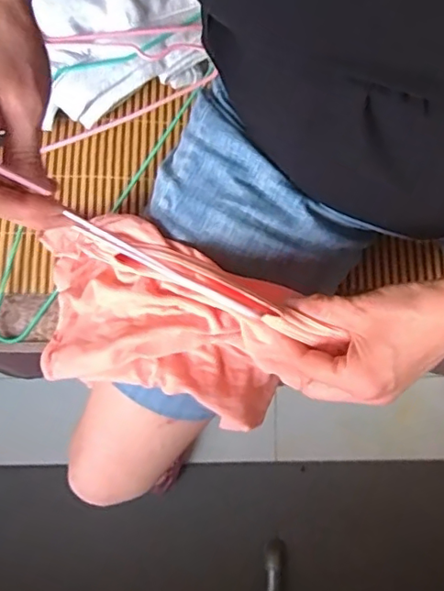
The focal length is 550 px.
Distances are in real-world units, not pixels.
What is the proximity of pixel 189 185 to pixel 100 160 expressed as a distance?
134mm

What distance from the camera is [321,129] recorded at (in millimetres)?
336

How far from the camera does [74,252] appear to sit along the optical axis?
50.8 cm

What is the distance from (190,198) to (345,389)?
0.656 ft

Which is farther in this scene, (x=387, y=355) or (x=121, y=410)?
(x=121, y=410)

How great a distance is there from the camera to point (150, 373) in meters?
0.432

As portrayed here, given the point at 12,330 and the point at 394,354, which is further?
the point at 12,330

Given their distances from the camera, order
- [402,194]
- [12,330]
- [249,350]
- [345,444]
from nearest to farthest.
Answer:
[402,194] → [249,350] → [12,330] → [345,444]

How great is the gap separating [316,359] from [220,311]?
0.343 feet

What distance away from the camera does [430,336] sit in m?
0.311

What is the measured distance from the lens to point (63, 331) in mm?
490

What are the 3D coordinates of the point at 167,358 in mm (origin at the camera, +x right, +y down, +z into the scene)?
(-42, 49, 432)

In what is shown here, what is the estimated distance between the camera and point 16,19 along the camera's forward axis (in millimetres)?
286

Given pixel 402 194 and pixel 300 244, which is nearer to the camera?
pixel 402 194

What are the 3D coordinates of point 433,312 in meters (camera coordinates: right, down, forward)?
(0.121, 0.010, 0.308)

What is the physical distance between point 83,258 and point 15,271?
7.1 cm

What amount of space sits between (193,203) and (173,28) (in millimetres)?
191

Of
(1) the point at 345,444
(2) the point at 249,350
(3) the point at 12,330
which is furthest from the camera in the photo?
(1) the point at 345,444

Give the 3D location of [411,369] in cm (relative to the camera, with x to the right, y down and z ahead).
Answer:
(11.1, 4.3, 31.7)

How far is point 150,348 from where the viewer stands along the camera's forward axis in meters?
0.429

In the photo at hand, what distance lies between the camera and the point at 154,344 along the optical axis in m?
0.428

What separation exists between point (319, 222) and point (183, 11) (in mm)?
261

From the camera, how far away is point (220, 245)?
432mm
